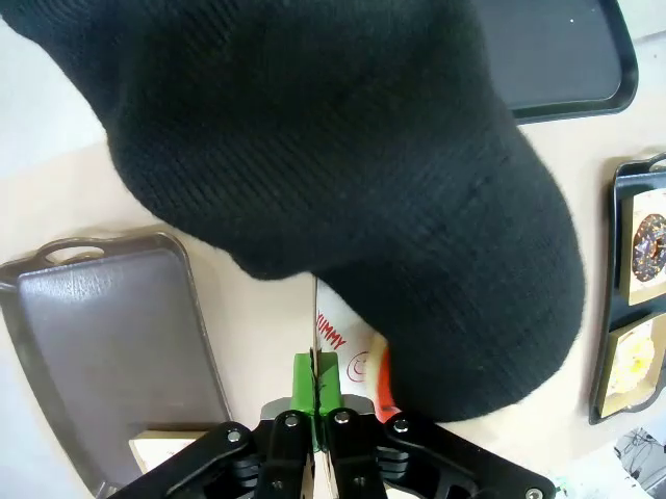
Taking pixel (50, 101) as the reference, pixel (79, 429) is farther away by 3.2 inches.
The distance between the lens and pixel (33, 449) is 16.3 inches.
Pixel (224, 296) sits 14.9 inches from the camera.
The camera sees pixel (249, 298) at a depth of 14.9 inches.
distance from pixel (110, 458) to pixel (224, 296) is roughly 12.4 inches
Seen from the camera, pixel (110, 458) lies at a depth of 16.4 inches.
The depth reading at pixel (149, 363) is 15.1 inches.
